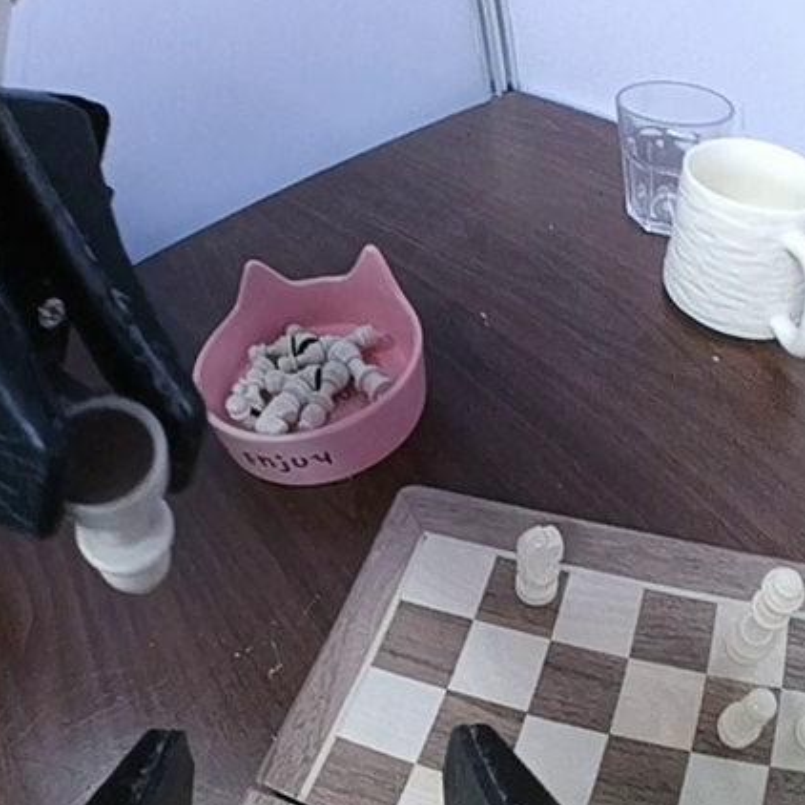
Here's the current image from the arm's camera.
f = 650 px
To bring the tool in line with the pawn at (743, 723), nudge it right.
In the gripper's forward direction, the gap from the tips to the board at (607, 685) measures 8.2 cm.
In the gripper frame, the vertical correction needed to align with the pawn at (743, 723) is 7.1 cm down.
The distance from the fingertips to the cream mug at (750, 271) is 33.0 cm.
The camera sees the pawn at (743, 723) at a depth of 16.2 cm.
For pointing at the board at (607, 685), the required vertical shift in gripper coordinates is down.
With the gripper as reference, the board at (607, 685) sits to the right.
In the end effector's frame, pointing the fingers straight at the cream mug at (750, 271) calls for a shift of 23.3 cm to the right and 4.3 cm up.
